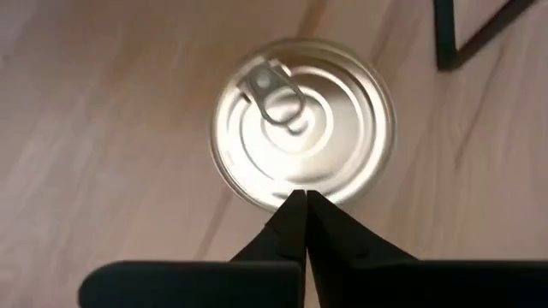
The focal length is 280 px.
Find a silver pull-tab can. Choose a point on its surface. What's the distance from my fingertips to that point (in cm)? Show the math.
Where the fingertips would meet: pixel (302, 205), depth ≈ 11.0 cm
Silver pull-tab can: pixel (301, 132), depth ≈ 13.5 cm
Ahead = object depth - fingertip depth = 13.5 - 11.0 = 2.5 cm
Right of the fingertips ≈ 0.2 cm
Down from the fingertips ≈ -3.1 cm
Distance = √(ahead² + right² + down²) = √(2.5² + 0.2² + (-3.1)²) = 4.0 cm
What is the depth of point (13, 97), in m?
0.20
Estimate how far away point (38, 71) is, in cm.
19.9
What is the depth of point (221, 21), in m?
0.19
